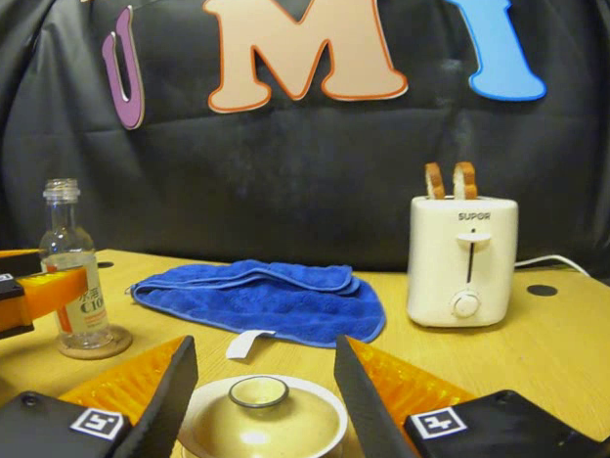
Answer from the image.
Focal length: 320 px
At what distance from the camera does the spot at pixel (304,159) appear?
56.1 cm

The spot at pixel (290,362): less than 10 cm from camera? True or false?
false

How much distance lies between the spot at pixel (385,17) and the spot at pixel (12,311), point to point?
71.0 cm

Measure the spot at pixel (304,159) to the spot at pixel (129,87), straight line.
43.9 cm

Who is nearer to the camera, the spot at pixel (129,87) or the spot at pixel (385,17)?
the spot at pixel (385,17)

